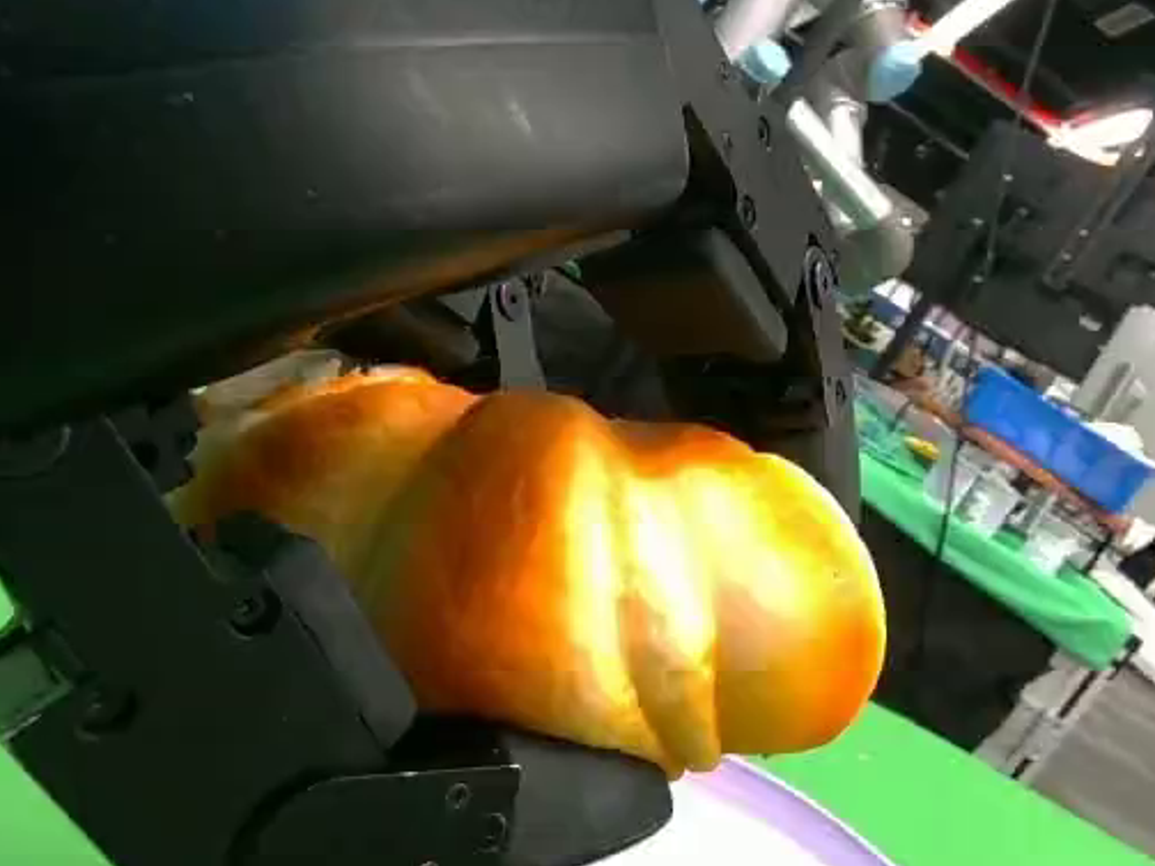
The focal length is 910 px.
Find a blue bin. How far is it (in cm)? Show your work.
Position in the image: (1006, 410)
Opposite edges: (973, 389), (1136, 492)
Span in pixels = √((1136 - 973)² + (492 - 389)²) = 193 px
Real span ≈ 23.0 cm
Distance = focal length × real span / span in pixels = 910 × 23.0 / 193 = 108.4 cm
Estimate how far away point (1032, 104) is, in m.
5.02
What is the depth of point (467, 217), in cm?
6.8
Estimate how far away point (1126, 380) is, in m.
1.56
